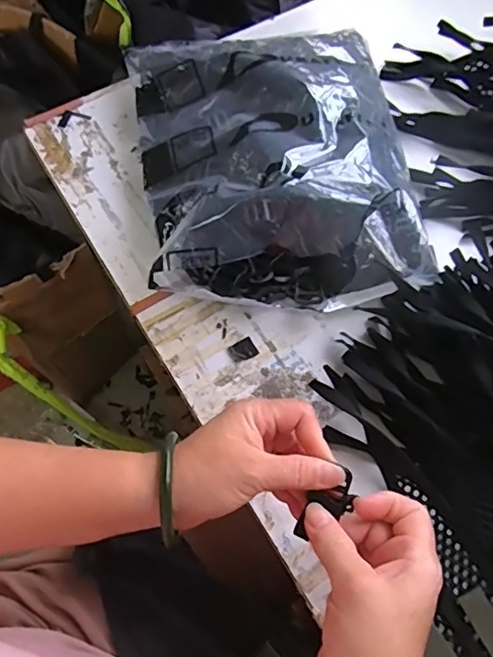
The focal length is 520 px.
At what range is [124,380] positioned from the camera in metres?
1.233

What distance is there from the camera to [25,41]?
38.44 inches

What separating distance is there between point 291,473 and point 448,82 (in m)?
0.504

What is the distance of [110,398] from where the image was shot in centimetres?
122.2

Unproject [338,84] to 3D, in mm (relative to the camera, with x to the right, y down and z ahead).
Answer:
(90, -239, 512)

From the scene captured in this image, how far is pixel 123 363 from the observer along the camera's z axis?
1.247 metres

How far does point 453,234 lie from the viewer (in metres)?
0.534

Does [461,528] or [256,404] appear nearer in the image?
[256,404]

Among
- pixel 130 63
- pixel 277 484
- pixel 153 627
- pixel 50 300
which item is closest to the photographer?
pixel 277 484

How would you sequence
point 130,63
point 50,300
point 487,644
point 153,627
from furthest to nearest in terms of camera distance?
point 50,300 → point 130,63 → point 153,627 → point 487,644

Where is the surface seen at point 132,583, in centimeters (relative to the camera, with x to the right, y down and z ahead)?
(-9.5, 21.3, 43.7)

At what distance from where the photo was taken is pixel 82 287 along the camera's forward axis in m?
0.848

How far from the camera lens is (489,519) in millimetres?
410

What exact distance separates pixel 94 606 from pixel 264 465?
0.228 m

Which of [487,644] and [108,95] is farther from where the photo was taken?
[108,95]

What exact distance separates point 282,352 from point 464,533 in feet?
0.684

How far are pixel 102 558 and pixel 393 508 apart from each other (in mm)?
255

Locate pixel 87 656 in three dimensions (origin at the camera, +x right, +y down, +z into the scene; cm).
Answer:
(-12.5, 25.8, 41.2)

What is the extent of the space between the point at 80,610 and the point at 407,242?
429 mm

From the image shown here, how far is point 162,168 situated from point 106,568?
1.218 feet

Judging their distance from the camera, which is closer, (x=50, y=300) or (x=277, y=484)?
(x=277, y=484)

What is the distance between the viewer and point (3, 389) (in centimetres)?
122.9

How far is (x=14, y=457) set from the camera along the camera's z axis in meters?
0.320
